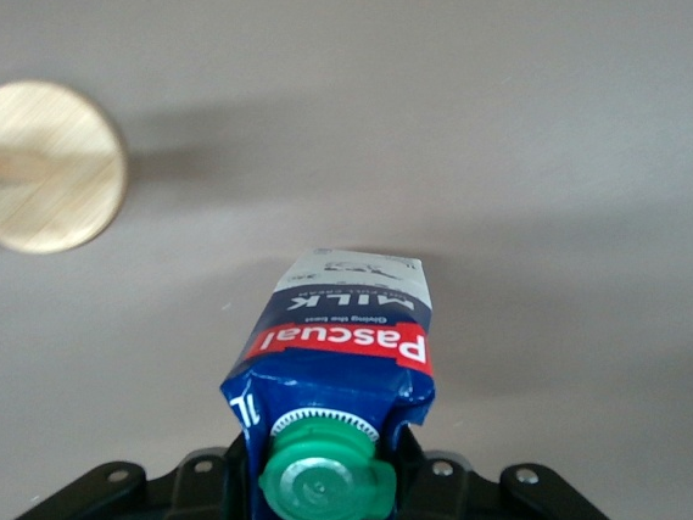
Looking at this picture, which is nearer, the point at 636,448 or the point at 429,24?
the point at 429,24

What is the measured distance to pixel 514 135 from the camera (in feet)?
1.181

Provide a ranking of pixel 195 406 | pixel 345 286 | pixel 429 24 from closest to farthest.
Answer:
pixel 345 286 < pixel 429 24 < pixel 195 406

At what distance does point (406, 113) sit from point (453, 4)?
0.288 feet

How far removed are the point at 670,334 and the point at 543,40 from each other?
10.02 inches

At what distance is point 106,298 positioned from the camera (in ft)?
1.224

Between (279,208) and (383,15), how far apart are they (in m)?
0.164

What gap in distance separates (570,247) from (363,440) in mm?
306

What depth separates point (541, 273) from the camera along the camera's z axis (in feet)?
1.211

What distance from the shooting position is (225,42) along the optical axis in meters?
0.355

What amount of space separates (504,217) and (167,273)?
0.267 meters

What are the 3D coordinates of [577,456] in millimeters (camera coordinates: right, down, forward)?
(193, 164, 383)

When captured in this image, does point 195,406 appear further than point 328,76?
Yes

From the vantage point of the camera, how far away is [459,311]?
14.66 inches

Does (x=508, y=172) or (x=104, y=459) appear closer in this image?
(x=508, y=172)

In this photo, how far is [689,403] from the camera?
378 mm

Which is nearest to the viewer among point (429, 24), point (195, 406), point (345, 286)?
point (345, 286)

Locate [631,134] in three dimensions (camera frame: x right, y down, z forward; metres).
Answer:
(0.221, -0.097, 0.359)

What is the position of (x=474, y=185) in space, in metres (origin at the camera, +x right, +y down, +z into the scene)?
(0.099, -0.057, 0.363)

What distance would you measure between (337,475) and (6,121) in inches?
14.71

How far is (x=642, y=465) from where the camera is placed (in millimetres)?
383

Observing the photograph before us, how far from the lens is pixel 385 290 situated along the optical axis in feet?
0.635

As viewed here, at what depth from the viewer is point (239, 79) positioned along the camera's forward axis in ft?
1.173
